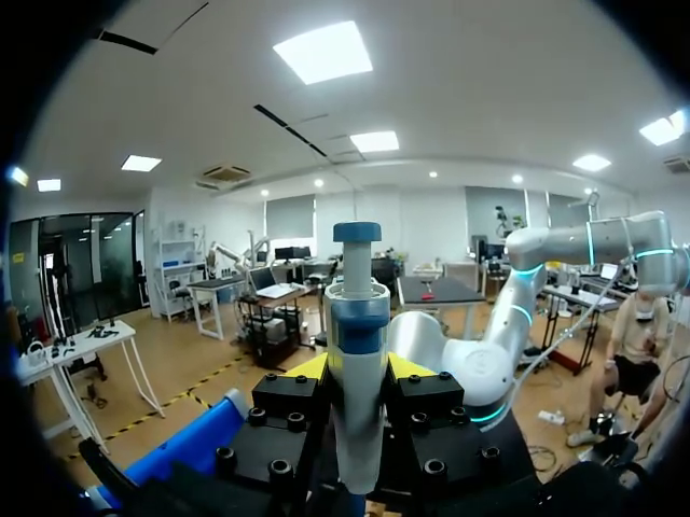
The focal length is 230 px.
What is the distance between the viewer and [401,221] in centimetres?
511.9

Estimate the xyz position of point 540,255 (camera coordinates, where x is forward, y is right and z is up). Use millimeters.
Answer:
(409, 435, 32)

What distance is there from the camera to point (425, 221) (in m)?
5.000

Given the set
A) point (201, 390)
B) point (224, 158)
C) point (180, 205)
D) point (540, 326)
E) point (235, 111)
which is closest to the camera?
point (201, 390)

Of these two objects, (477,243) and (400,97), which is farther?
(477,243)

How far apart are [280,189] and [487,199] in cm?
488.6

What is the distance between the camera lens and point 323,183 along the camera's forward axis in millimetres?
4682

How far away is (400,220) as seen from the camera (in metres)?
5.104

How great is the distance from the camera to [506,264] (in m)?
4.163

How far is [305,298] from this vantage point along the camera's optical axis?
475.2 centimetres

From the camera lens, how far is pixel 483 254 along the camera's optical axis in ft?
14.838

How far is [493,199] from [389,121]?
3.726 metres

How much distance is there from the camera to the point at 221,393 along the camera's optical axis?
152.4 cm

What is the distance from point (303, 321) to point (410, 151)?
314.4 centimetres

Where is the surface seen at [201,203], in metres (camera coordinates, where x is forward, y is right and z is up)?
(4.102, -3.456, 1.480)

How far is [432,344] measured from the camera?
30.8 centimetres

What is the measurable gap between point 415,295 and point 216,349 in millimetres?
2417

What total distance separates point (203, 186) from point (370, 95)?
3607 mm

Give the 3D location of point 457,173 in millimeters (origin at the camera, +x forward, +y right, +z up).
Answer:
(3845, 1967, 1846)

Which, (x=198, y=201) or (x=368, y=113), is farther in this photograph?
(x=198, y=201)

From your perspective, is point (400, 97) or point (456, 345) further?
point (400, 97)

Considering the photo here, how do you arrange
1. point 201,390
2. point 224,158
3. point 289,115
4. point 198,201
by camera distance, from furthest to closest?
point 198,201
point 224,158
point 289,115
point 201,390

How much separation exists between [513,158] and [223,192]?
18.838 feet
